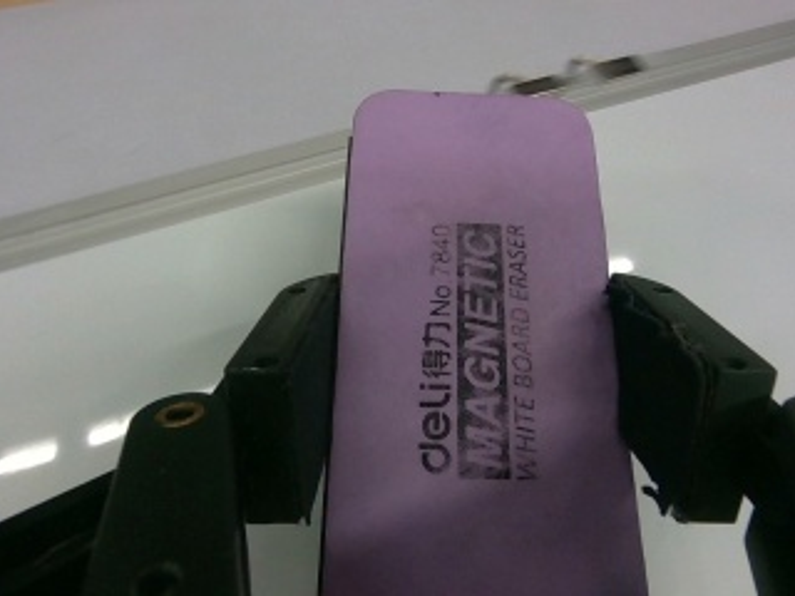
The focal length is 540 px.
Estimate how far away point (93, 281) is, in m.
0.150
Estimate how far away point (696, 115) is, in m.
0.193
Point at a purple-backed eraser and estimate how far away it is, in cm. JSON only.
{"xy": [483, 485], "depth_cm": 7.8}
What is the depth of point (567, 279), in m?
0.092
